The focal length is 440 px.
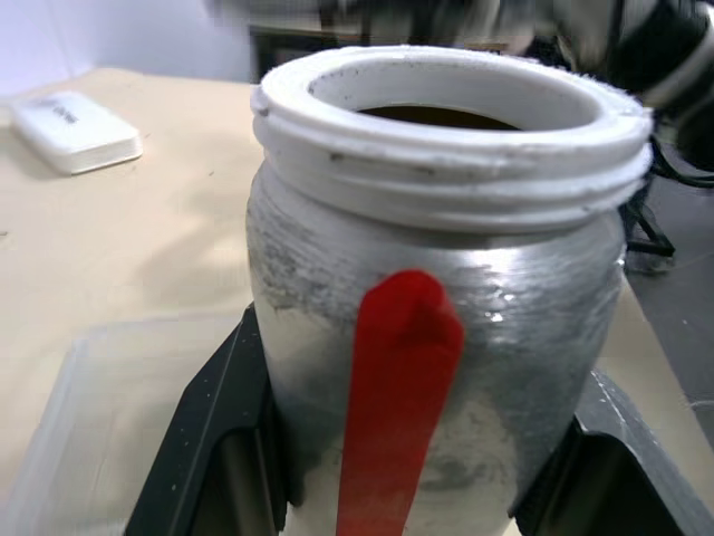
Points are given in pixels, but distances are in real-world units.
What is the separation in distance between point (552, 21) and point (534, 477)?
237 mm

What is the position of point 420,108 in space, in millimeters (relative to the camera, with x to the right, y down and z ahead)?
(10, -25, 69)

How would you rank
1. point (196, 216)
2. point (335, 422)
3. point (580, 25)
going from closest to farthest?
point (335, 422), point (580, 25), point (196, 216)

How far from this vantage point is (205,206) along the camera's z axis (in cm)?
34.3

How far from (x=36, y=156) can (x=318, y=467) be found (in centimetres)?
45.9

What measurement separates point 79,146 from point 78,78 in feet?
1.064

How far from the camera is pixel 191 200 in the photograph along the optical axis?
1.142 ft

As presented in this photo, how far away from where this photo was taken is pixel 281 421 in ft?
0.206

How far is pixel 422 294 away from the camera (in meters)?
0.051

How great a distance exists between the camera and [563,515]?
0.064m

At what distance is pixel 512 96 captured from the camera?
0.064 meters

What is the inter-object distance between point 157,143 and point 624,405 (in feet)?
1.503

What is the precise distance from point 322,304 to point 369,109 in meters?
0.033

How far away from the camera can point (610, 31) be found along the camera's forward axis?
9.54 inches

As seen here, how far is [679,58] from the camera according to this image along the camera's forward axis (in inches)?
9.74

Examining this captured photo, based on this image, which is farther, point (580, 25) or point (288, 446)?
point (580, 25)

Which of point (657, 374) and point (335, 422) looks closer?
point (335, 422)

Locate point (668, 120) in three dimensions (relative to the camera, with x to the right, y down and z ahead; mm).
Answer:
(199, -96, 277)

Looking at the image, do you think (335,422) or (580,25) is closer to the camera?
(335,422)

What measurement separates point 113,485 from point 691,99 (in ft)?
1.197

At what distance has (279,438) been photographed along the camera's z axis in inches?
2.57

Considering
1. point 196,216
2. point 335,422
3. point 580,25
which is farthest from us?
point 196,216

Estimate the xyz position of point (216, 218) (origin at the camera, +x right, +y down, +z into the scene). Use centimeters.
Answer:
(-10.5, -3.8, 32.9)
